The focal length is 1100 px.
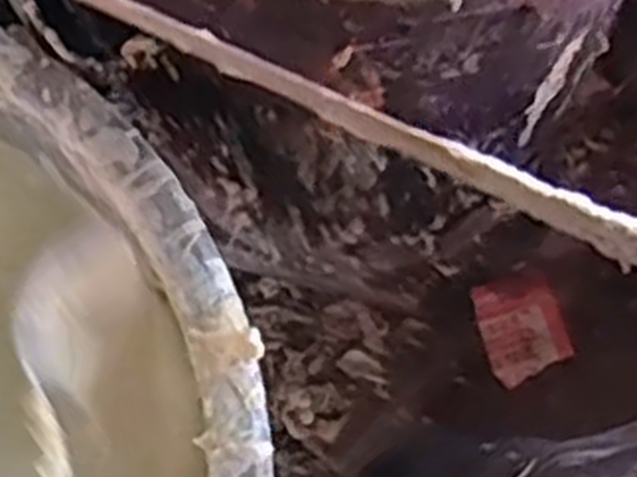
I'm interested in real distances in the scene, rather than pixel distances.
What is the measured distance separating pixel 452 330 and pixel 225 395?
0.801 m

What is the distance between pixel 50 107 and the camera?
0.608 meters

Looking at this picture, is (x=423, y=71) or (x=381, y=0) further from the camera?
(x=423, y=71)

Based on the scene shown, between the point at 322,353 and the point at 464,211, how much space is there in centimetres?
30.5

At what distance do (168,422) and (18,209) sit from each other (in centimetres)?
17.0

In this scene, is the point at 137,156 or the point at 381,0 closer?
the point at 381,0

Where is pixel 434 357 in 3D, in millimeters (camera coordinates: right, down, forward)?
(119, 122, 1116)

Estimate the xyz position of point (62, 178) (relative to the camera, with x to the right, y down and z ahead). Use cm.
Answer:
(-16.0, -3.7, 69.4)

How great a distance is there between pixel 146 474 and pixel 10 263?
160 millimetres

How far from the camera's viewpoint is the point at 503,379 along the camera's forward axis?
1.314m

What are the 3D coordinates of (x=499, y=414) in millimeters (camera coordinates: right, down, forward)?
(214, 209, 1285)

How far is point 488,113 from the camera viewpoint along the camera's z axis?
2.182ft

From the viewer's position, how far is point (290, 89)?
1.405 ft

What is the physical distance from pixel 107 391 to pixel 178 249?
109 mm

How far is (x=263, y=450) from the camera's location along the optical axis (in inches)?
21.77

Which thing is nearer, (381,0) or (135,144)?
(381,0)

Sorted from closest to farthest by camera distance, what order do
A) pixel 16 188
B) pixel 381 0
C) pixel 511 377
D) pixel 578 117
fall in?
pixel 381 0
pixel 16 188
pixel 578 117
pixel 511 377

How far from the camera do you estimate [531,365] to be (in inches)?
51.29

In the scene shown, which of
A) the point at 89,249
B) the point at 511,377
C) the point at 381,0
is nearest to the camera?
the point at 381,0

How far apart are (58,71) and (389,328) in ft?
1.924

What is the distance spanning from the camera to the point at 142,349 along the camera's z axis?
2.094ft

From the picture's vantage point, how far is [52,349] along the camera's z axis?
2.040 feet

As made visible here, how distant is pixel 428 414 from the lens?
4.359 ft
